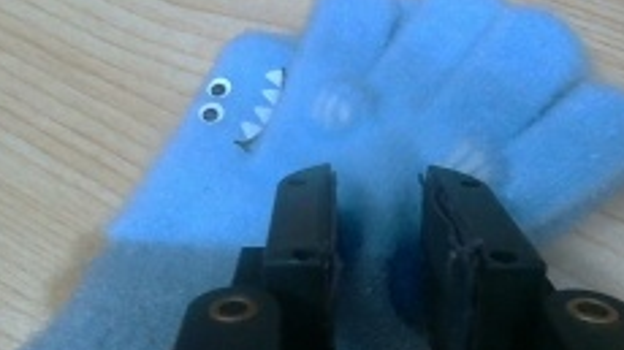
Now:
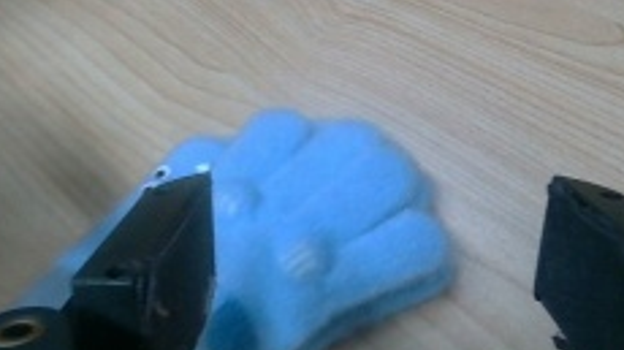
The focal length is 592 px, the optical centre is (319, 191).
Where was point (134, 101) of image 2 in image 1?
[132, 16]
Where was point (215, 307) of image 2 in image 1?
[369, 254]
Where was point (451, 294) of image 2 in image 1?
out of view
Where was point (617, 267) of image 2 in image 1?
on the gripper
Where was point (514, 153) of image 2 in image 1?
out of view
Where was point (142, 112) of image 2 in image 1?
[147, 28]
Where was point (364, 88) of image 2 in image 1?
out of view
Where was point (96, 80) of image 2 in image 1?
out of view
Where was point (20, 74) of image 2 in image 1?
out of view
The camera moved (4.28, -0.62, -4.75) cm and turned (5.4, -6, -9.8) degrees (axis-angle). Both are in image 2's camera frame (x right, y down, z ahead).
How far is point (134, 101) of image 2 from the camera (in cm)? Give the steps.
In image 1: (132, 16)
Lens distortion: small
Without the rotation = (132, 16) rotated by (-5.4, 6, 9.8) degrees = (228, 56)
Parallax in x = 228 - 134 = 94 px
Pixels from centre = 228 - 319 = -91 px
Depth = (focal length · move right - pixels from centre · move ahead) / parallax = (592 · 4.28 - (-91) · (-4.75)) / 94 = (2533.76 - 432.25) / 94 = 2101.51 / 94 = 22.4 cm
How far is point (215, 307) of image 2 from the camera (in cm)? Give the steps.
In image 1: (369, 254)
Lens distortion: small
Without the rotation = (369, 254) rotated by (-5.4, 6, 9.8) degrees = (416, 325)
Parallax in x = 416 - 215 = 201 px
Pixels from centre = 416 - 319 = 97 px
Depth = (focal length · move right - pixels from centre · move ahead) / parallax = (592 · 4.28 - 97 · (-4.75)) / 201 = (2533.76 - (-460.75)) / 201 = 2994.51 / 201 = 14.9 cm
